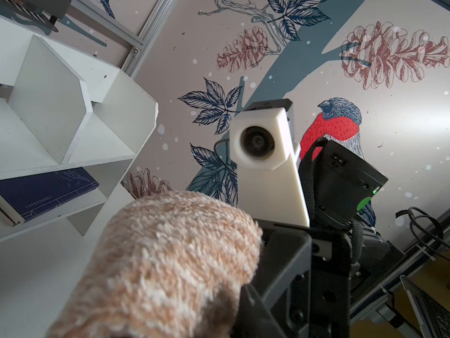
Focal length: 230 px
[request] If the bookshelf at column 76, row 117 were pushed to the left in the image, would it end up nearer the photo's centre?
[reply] no
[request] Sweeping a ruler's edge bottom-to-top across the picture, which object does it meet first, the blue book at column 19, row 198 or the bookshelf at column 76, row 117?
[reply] the blue book
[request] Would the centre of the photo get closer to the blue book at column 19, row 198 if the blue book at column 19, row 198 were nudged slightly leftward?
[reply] no
